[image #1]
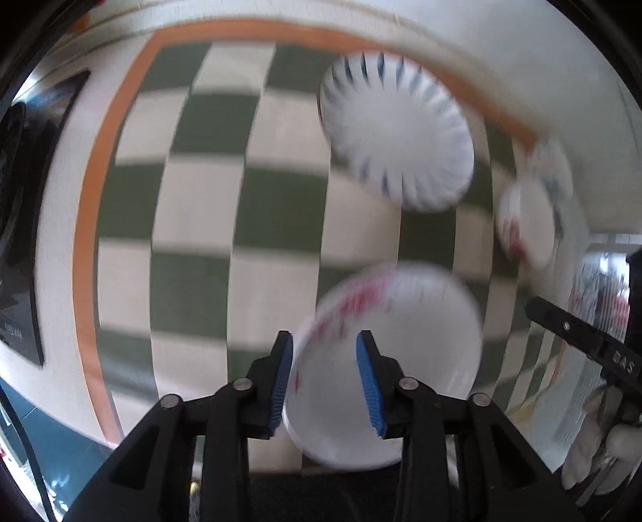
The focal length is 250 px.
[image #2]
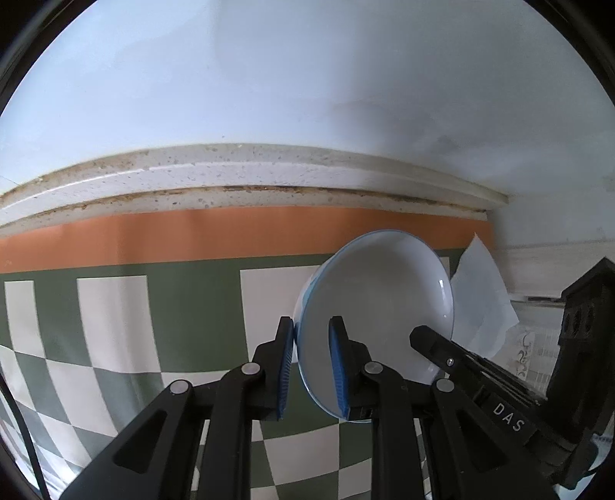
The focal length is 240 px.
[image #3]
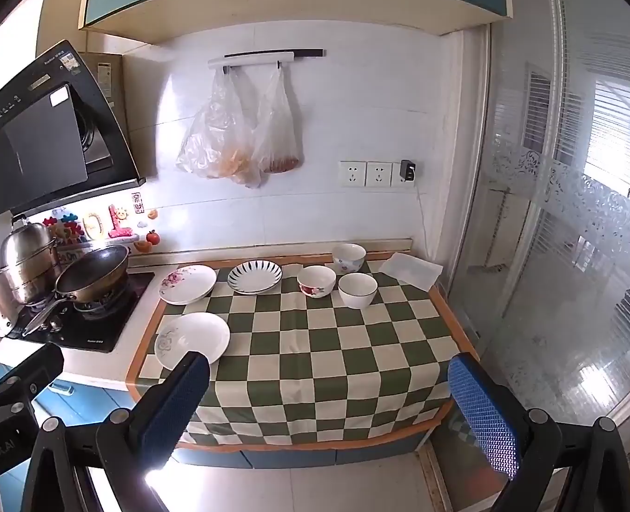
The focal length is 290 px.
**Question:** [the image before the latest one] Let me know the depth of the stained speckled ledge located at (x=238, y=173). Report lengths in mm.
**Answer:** The depth is 152 mm.

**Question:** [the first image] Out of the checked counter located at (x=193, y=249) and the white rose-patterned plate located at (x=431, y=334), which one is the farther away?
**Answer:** the white rose-patterned plate

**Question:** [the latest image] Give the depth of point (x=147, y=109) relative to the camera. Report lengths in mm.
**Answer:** I'd say 727 mm.

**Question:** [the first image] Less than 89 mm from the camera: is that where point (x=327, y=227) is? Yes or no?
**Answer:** No.

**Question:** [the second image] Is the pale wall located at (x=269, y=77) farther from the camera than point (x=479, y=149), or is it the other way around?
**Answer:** Point (x=479, y=149) is further.

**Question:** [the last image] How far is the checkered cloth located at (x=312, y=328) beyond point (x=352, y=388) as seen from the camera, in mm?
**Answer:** Roughly 143 mm.

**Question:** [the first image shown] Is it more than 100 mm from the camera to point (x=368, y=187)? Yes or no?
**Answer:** Yes.

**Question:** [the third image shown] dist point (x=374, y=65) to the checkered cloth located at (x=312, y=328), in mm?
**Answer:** It's about 796 mm.

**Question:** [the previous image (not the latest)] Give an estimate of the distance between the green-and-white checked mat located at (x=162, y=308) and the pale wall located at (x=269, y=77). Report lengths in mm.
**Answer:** Approximately 165 mm.

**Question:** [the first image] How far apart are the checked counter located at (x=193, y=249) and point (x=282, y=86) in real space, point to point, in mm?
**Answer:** roughly 180 mm

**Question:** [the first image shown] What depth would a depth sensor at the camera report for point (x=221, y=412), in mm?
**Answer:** Maybe 62 mm.

